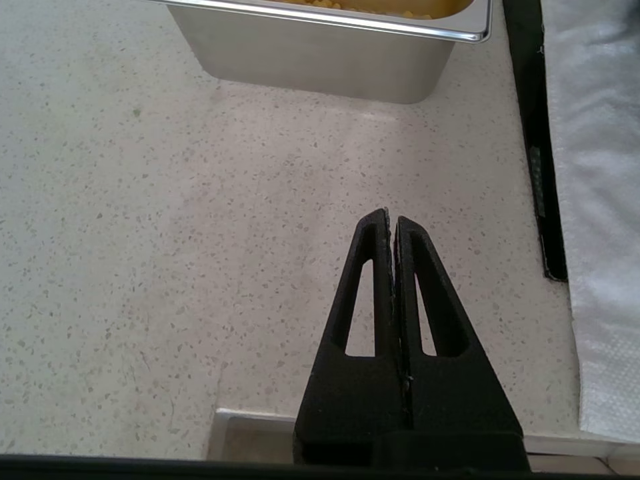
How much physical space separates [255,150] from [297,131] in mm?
40

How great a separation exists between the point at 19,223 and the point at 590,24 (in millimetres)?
534

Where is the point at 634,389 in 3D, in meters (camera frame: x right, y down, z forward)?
(0.200, 0.095, 0.261)

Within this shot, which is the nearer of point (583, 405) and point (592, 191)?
point (583, 405)

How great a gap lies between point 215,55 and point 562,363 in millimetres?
355

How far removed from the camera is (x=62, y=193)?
0.363m

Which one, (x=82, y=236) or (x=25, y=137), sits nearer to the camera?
(x=82, y=236)

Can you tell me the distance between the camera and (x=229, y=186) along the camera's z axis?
0.355 metres

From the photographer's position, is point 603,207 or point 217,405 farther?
point 603,207

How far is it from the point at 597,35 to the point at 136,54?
442mm

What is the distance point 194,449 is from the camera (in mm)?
267

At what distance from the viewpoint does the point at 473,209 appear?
330 millimetres

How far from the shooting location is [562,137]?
13.75 inches

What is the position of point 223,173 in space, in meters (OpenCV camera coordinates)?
(-0.079, -0.055, 0.361)

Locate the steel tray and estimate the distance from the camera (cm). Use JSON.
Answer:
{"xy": [329, 50], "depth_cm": 33.3}

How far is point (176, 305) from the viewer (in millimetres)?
311

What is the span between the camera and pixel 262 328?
29.8cm

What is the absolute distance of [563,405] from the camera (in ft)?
0.857
